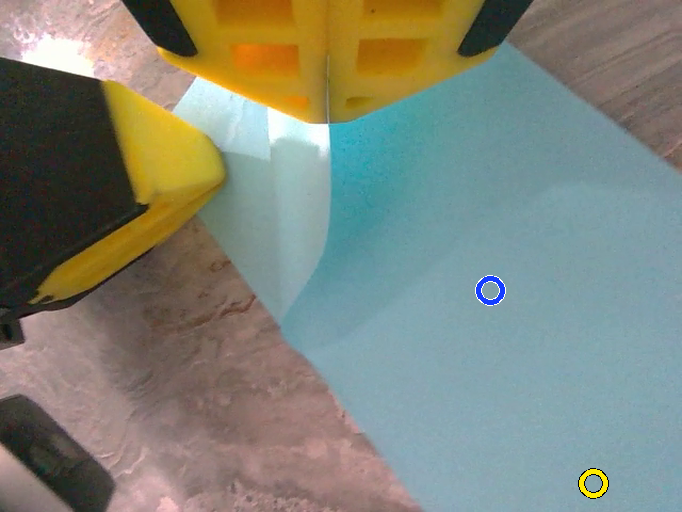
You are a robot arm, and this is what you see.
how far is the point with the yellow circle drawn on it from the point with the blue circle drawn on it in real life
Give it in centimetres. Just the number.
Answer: 4.9
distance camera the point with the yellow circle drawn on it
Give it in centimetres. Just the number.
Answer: 9.5
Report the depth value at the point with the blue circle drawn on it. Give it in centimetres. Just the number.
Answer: 10.4
